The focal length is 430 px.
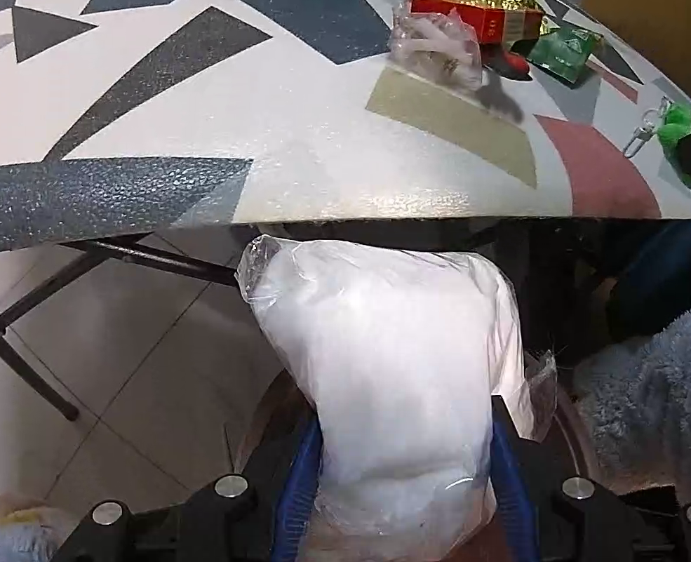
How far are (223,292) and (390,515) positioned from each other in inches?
24.76

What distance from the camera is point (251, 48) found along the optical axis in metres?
0.198

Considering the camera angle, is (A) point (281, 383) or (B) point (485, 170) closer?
(B) point (485, 170)

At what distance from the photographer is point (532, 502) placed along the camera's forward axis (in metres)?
0.069

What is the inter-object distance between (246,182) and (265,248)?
40 mm

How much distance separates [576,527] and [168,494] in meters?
0.571

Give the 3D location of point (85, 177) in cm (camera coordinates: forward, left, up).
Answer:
(13.3, 9.6, 3.7)

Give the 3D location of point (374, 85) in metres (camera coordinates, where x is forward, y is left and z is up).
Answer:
(0.197, -0.012, 0.096)

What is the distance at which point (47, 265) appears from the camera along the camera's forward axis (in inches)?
25.25

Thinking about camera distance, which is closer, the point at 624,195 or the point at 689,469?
the point at 624,195

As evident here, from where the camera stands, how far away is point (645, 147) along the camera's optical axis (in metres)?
0.244

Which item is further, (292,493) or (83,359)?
(83,359)

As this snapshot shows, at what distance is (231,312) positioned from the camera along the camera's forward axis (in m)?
0.671

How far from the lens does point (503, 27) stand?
0.229m

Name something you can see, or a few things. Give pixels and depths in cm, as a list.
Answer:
- white plastic bag (398, 389): 10.0 cm

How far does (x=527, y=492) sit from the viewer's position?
0.072 m

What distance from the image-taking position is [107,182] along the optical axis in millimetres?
135

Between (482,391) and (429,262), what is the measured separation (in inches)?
1.77
